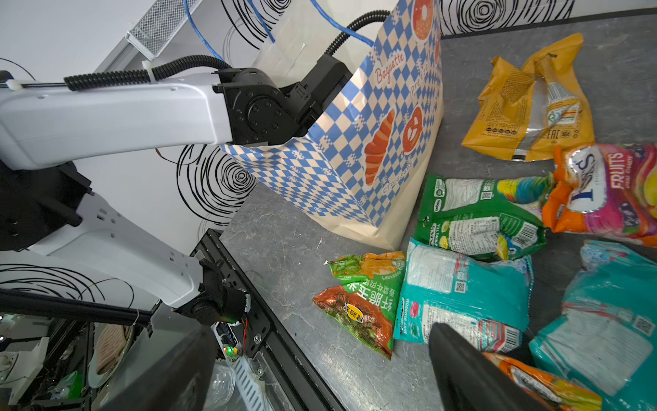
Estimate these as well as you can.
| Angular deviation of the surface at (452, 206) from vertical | 56 degrees |
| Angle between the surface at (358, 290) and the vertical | 67 degrees |
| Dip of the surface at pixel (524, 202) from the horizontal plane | 22 degrees |
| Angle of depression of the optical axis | 48 degrees |
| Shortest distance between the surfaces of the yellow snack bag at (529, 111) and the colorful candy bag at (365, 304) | 18cm |
